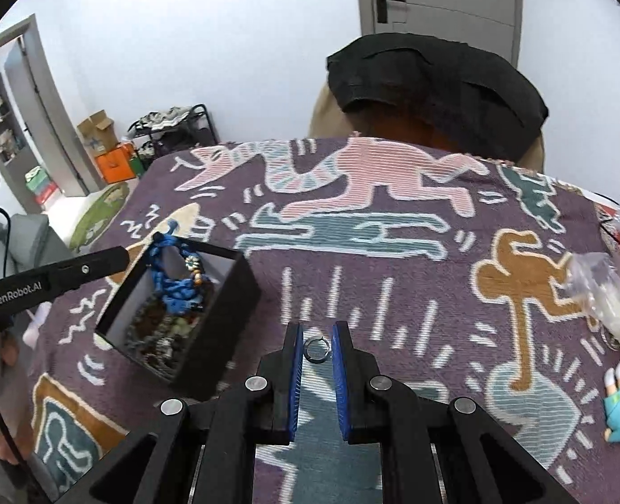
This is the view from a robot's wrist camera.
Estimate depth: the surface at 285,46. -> 1238 mm
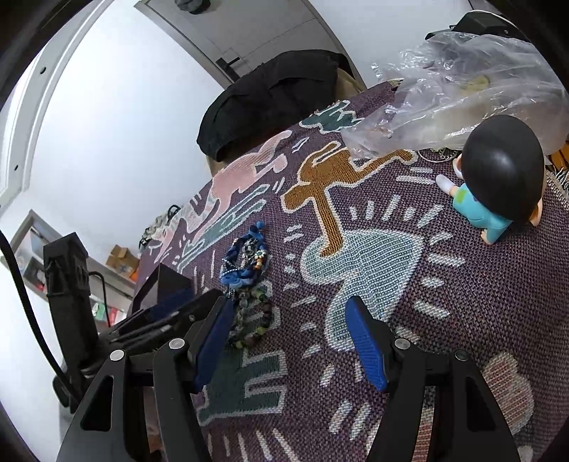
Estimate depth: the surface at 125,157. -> 1402 mm
